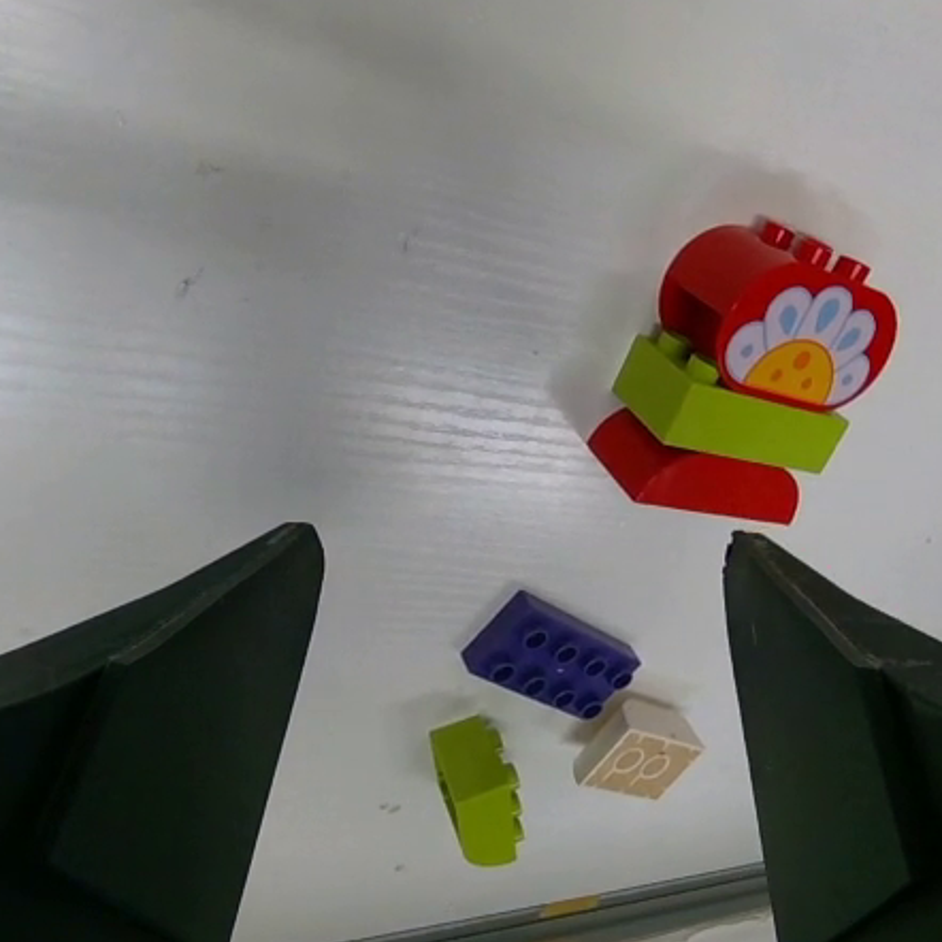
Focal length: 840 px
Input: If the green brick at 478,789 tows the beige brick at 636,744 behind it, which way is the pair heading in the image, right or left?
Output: left
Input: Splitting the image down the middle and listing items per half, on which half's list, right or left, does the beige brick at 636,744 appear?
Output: right
